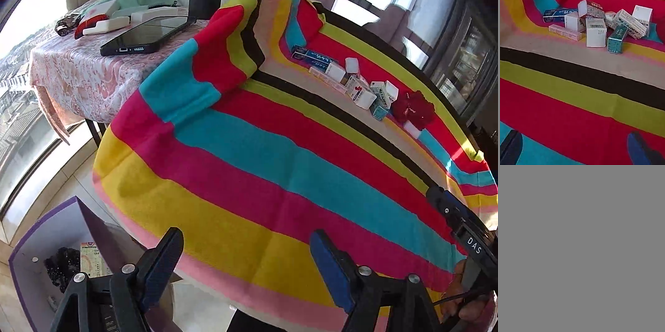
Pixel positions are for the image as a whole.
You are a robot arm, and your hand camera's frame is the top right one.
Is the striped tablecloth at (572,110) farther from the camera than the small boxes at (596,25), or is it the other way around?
That's the small boxes.
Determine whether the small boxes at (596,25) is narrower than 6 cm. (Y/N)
Y
